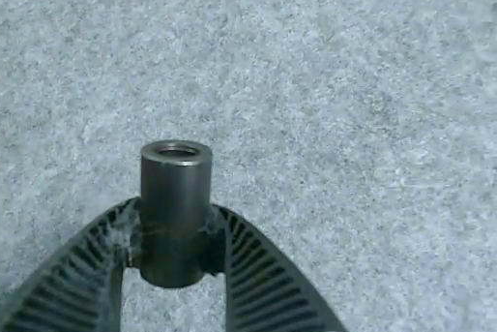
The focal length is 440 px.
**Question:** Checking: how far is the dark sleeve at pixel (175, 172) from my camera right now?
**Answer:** 10.6 cm

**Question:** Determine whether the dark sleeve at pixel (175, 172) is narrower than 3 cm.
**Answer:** yes

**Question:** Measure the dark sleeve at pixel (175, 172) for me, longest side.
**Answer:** 3.8 cm

